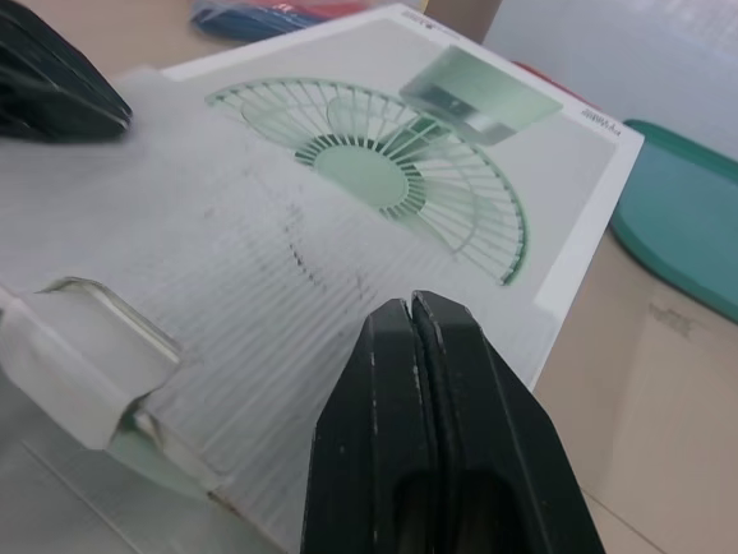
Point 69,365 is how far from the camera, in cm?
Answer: 8.5 cm
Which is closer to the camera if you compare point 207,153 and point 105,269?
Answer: point 105,269
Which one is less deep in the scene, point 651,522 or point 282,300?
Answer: point 282,300
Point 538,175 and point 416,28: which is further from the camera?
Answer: point 416,28
